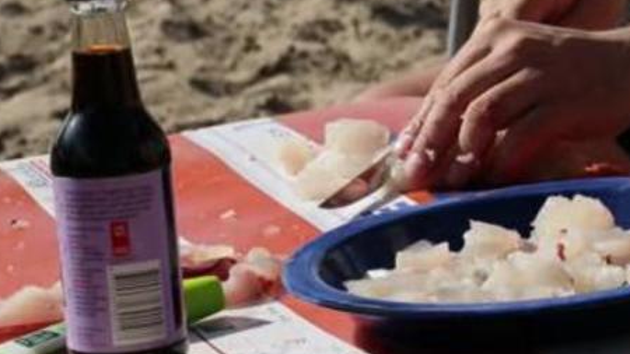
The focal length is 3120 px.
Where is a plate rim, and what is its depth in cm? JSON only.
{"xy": [368, 307], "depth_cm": 153.3}
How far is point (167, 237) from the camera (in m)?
1.512
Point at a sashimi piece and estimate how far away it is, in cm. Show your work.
Location: (571, 216)
Opposite edges: (534, 220), (611, 213)
Size in the image = sqrt((611 - 534)^2 + (220 - 213)^2) = 77 px
Physical size: about 4.1 cm
Depth = focal length * physical size / size in the image = 3120 * 4.1 / 77 = 166.1 cm
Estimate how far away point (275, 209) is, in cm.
180.9
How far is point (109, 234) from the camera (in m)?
1.497
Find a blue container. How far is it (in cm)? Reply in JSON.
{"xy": [515, 207], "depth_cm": 171.4}
